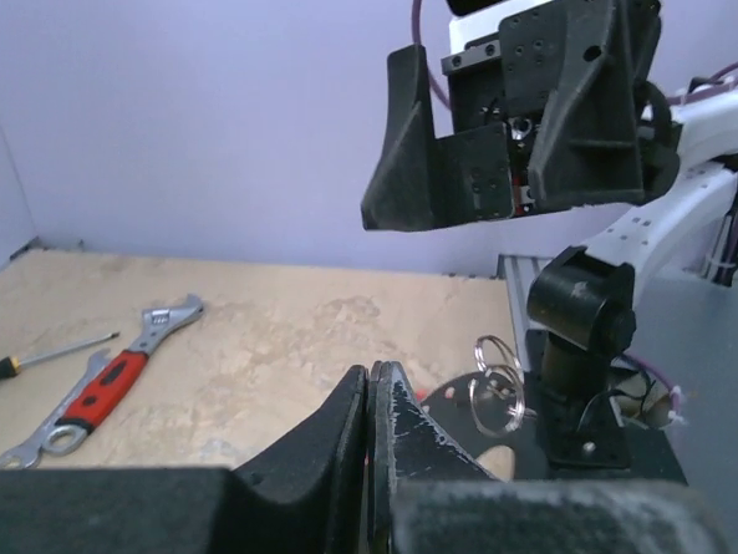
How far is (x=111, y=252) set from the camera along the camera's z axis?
886 millimetres

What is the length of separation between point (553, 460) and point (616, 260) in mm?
178

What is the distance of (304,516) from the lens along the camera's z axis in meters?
0.044

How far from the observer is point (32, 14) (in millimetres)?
725

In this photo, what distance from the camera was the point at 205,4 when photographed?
26.85 inches

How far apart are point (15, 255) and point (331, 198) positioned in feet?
1.622

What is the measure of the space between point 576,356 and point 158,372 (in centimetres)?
42.0

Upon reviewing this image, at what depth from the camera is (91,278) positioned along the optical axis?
75.7cm

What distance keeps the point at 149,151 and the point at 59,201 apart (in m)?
0.188

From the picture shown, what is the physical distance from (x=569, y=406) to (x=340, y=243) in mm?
431

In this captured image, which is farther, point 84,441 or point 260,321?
point 260,321

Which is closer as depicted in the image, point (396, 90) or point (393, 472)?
point (393, 472)

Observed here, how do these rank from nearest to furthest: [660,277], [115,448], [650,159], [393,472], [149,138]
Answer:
[393,472] < [650,159] < [115,448] < [660,277] < [149,138]

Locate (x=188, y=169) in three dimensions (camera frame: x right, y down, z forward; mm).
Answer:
(-259, -155, 795)

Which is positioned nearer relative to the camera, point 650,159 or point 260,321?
point 650,159

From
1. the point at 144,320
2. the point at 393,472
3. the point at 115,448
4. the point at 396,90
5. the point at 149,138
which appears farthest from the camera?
the point at 149,138

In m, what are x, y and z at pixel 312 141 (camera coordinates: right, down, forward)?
(-0.075, -0.185, 0.743)

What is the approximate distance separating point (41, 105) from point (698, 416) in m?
0.912

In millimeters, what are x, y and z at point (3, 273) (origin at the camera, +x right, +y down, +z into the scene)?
(-507, -5, 774)

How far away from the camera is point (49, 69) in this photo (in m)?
0.758

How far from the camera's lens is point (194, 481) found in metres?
0.035

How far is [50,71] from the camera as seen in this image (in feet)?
2.489

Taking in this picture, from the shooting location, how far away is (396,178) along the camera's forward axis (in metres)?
0.249
